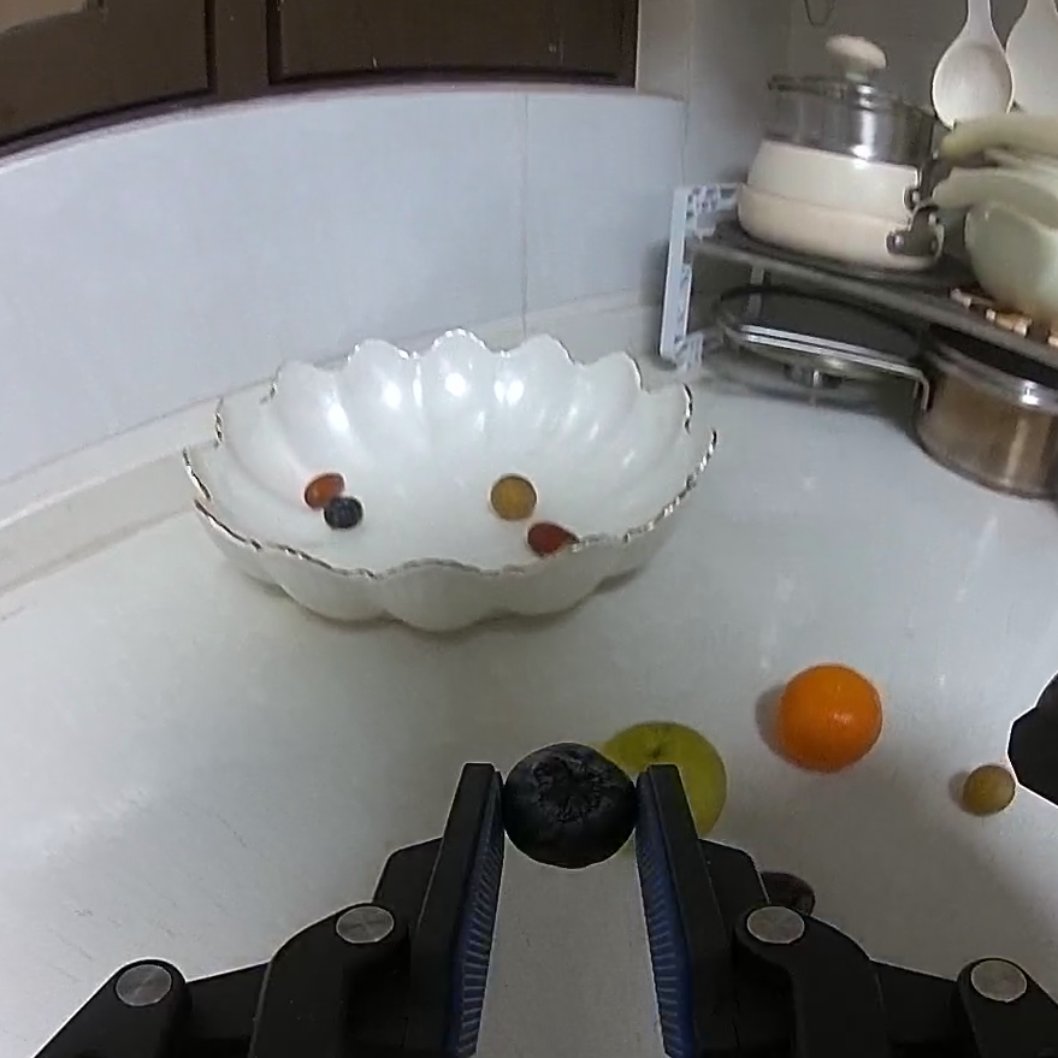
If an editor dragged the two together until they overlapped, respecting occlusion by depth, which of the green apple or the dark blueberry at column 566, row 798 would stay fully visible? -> The dark blueberry.
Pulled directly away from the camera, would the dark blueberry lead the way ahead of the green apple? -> No.
